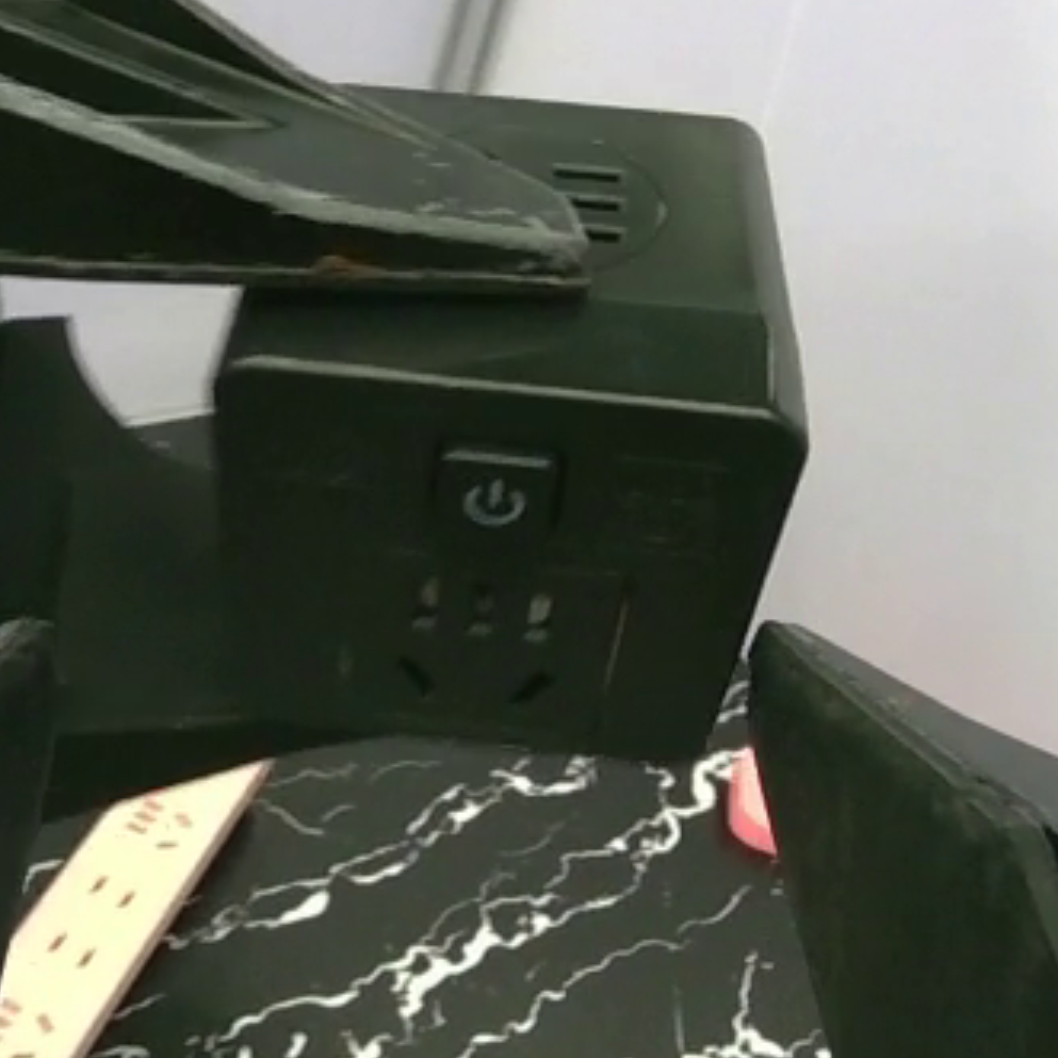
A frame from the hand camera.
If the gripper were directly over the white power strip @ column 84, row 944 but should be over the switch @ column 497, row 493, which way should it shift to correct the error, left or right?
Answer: right
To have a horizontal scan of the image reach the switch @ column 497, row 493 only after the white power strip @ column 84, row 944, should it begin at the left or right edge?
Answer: left
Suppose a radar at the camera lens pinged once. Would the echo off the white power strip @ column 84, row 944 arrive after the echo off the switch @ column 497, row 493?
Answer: yes
